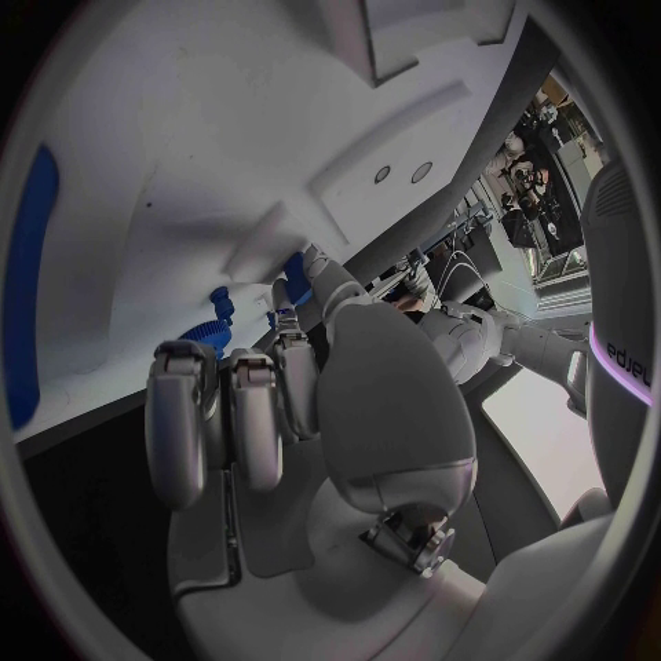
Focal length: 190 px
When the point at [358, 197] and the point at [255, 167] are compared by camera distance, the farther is the point at [358, 197].
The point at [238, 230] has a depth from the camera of 3.3 inches.
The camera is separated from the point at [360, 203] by 4.6 inches.
